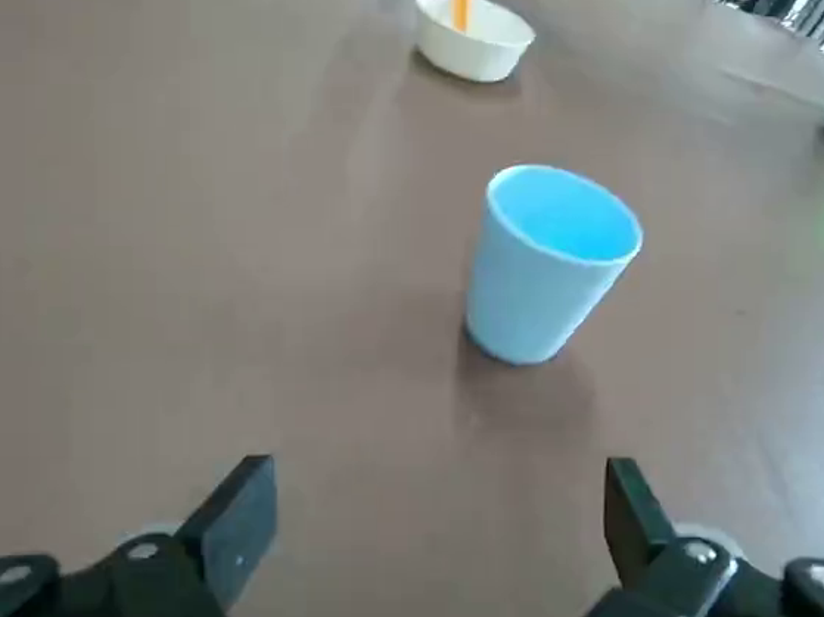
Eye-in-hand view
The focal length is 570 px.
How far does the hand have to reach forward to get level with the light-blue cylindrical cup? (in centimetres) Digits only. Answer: 11.0
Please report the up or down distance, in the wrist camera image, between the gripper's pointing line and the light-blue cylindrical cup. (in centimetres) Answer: up: 3.4
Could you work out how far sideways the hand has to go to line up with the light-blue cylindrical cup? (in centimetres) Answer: right: 3.6
